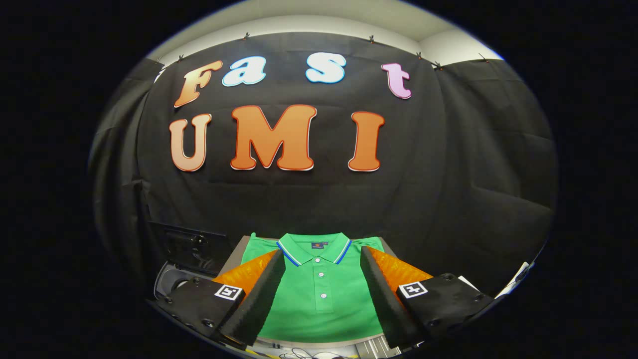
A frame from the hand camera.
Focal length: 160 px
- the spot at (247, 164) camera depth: 63.8cm
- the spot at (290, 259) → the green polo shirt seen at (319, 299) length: 12.7cm
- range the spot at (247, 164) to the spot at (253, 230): 37.6cm
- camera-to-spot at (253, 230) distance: 72.1cm
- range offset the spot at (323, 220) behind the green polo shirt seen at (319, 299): 55.6cm
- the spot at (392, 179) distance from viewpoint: 77.1cm
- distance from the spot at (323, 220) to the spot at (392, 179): 42.0cm
